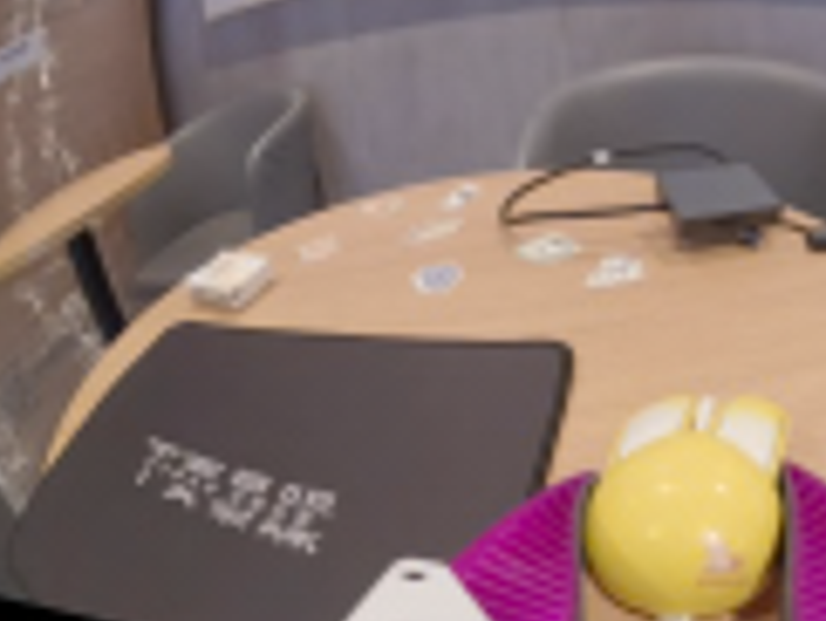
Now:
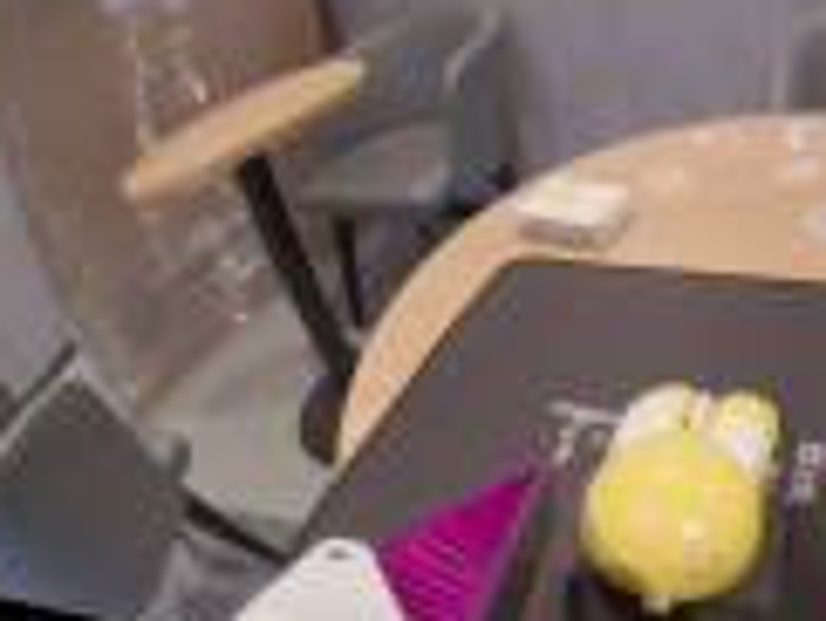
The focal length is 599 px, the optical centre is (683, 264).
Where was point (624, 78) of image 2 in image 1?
[422, 155]
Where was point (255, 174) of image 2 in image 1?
[84, 256]
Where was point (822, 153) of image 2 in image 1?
[469, 211]
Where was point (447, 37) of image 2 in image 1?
[257, 121]
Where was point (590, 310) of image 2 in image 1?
[203, 366]
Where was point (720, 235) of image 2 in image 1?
[331, 297]
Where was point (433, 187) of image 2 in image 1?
hidden
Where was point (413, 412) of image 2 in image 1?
[84, 444]
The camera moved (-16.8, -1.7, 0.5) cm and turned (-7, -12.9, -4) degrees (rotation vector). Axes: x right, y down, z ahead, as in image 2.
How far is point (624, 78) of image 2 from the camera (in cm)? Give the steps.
Same point in image 1: (422, 155)
Lens distortion: too large to triangulate
Estimated depth ~ 150.5 cm
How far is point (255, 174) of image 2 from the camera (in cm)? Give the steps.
Same point in image 1: (84, 256)
Lens distortion: too large to triangulate
Estimated depth ~ 87.2 cm
